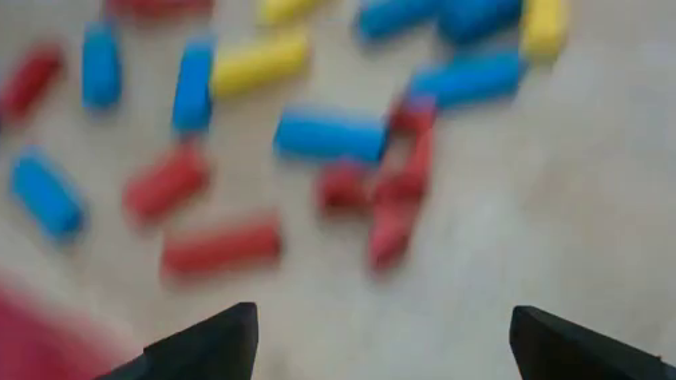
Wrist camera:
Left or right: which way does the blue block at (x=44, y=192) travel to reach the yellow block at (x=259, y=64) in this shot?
right
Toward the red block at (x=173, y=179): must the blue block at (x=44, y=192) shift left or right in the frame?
right
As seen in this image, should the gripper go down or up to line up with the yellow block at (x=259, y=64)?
up
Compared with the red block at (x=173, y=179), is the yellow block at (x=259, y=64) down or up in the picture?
up
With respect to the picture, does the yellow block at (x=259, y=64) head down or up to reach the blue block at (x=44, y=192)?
down
